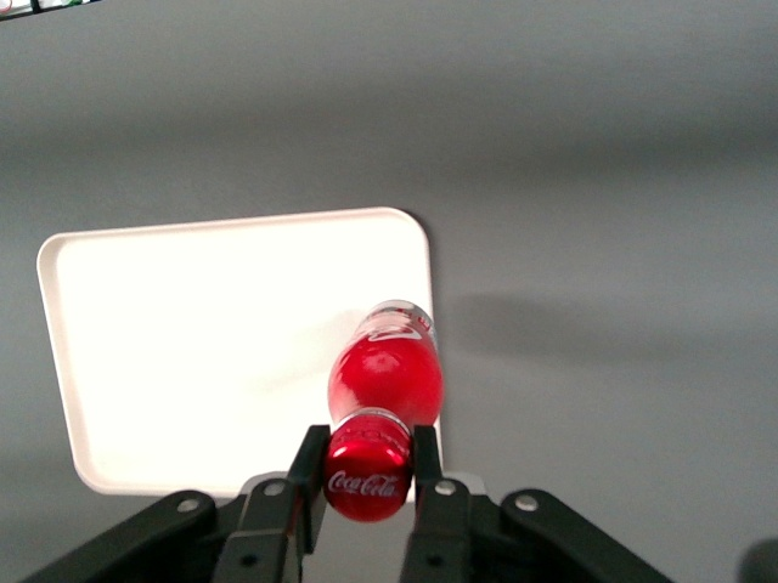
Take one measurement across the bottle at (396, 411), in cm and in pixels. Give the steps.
Real size ≈ 4.3 cm
Edge pixels: (329, 408), (437, 414)
Size in pixels = √((437 - 329)² + (414 - 408)²) = 108 px
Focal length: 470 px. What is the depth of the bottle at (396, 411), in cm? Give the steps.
Distance = focal length × real size / size in pixels = 470 × 4.3 / 108 = 18.7 cm
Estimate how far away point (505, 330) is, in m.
0.40
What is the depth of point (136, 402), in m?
0.46
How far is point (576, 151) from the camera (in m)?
0.37
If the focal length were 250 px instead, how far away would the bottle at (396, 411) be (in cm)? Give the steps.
Distance = focal length × real size / size in pixels = 250 × 4.3 / 108 = 10.0 cm
